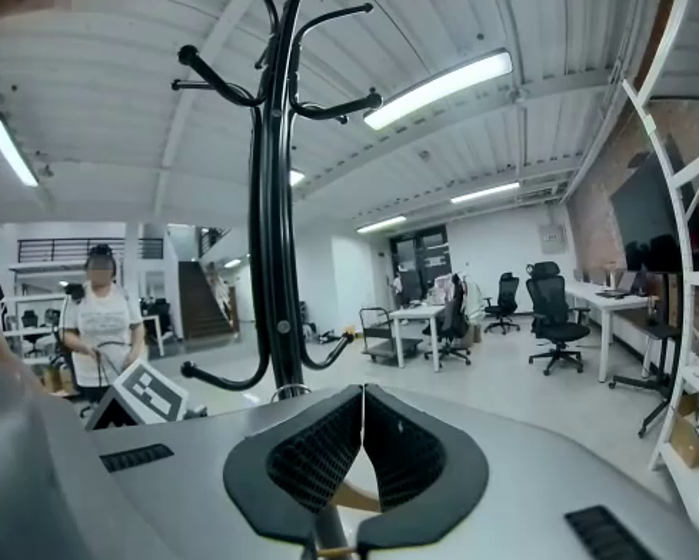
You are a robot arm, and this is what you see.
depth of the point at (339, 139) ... 2.32 m
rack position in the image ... (273, 206)
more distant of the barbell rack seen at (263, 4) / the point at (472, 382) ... barbell rack not found
